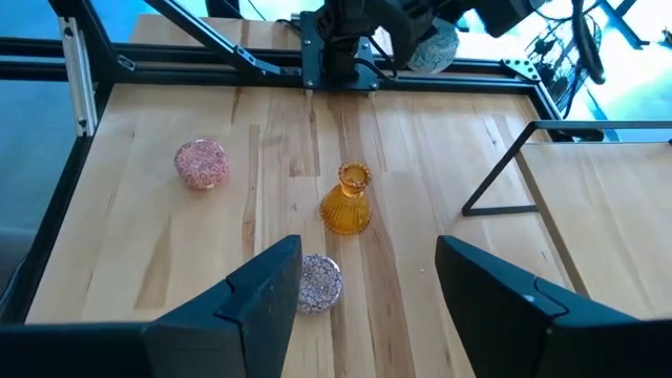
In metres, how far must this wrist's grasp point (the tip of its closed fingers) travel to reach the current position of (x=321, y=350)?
0.303

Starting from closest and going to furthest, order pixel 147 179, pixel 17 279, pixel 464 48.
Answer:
pixel 17 279 → pixel 147 179 → pixel 464 48

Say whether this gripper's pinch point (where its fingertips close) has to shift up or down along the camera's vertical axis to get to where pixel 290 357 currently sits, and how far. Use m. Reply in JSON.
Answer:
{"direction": "down", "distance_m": 0.160}

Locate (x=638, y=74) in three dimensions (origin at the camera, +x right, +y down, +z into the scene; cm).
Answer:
(191.8, -74.6, 218.3)

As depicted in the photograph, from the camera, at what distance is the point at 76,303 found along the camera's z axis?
1.186 ft

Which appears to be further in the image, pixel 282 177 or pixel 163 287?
pixel 282 177

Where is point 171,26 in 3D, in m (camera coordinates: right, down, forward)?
(-0.310, -0.294, 0.612)

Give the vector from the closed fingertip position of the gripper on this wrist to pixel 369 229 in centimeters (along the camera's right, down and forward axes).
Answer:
(2.4, 3.5, 34.2)

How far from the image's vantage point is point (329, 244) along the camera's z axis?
1.421 feet

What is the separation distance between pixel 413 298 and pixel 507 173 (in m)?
0.263

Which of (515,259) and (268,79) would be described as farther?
(268,79)

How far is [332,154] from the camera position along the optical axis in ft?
1.671

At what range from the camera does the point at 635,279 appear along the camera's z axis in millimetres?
293

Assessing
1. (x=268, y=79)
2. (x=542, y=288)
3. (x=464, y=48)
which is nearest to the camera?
(x=542, y=288)

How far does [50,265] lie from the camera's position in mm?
379

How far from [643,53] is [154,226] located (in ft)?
10.321

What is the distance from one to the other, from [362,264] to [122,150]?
0.366 meters

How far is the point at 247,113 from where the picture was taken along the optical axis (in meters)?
0.532

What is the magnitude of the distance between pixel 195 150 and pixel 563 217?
0.422 m

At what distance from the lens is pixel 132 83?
0.535 m

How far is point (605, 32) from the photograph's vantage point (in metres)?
2.424

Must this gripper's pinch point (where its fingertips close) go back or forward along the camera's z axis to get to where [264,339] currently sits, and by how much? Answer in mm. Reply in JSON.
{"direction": "back", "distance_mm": 39}

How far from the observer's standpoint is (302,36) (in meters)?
0.611

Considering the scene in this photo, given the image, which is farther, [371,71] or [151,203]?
[371,71]

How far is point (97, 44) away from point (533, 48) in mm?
1591

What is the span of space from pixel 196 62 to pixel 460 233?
497 millimetres

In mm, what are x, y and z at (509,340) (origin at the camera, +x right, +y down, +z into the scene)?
(34, 31, 69)
